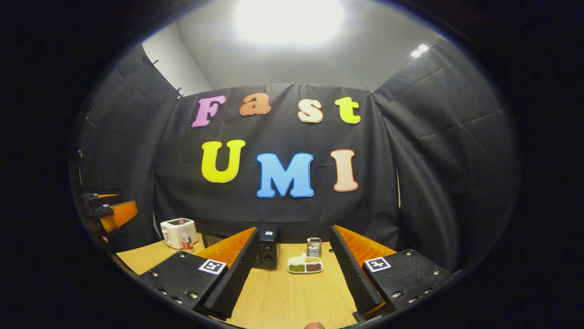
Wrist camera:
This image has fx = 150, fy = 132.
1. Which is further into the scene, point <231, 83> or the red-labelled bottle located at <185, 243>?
I think point <231, 83>.
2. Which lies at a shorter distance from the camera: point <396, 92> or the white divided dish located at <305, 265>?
Going with the white divided dish located at <305, 265>.
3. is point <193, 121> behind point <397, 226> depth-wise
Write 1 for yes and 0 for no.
1
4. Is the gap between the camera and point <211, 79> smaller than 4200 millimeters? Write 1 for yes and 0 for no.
1
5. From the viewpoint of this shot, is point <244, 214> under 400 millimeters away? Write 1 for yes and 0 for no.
0
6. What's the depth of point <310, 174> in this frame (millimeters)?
Roughly 888 millimeters.
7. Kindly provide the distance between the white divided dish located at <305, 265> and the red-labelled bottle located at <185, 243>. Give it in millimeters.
Roughly 616 millimeters in a straight line.
